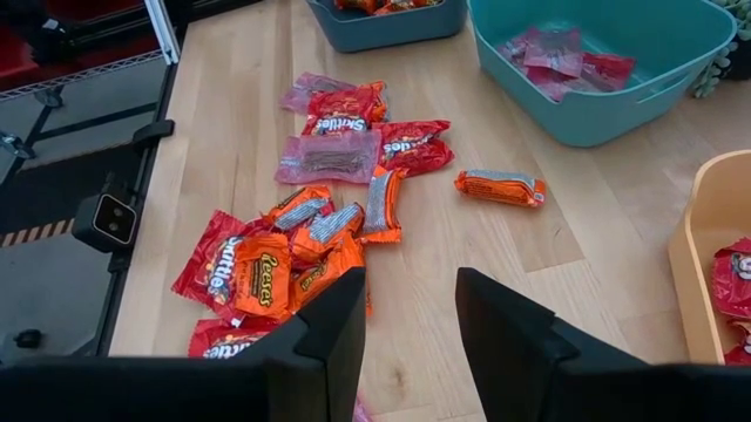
1. Would shifting the gripper to the right, as the camera sees it, shrink its sideways misalignment with the orange candy packet at 509,188?
a) no
b) yes
b
2. If an outpainting tool extended the scene outward past the pink packet at 337,157, away from the orange candy packet at 509,188, which border would grow, left or right?
a) left
b) right
a
3. On which side of the pink packet at 337,157, right or left as the camera sees it, should a brace go so it doesn't tip when the gripper pulls it sideways?
a) right
b) left
a
